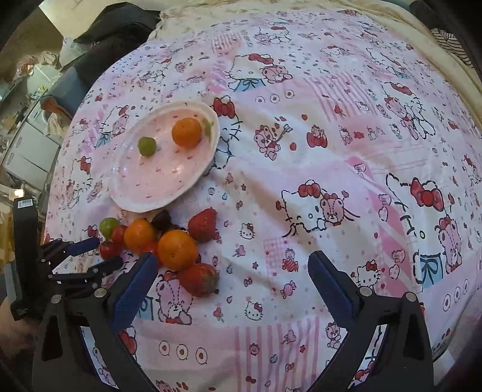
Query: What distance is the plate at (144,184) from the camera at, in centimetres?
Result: 25.8 centimetres from the camera.
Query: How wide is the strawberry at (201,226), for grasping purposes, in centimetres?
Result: I'd estimate 2.9 centimetres.
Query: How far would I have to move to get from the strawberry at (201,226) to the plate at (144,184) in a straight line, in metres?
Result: About 0.135 metres apart.
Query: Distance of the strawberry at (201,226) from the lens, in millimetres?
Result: Roughly 186 millimetres.
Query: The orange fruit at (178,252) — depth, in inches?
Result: It's roughly 6.6 inches from the lens.
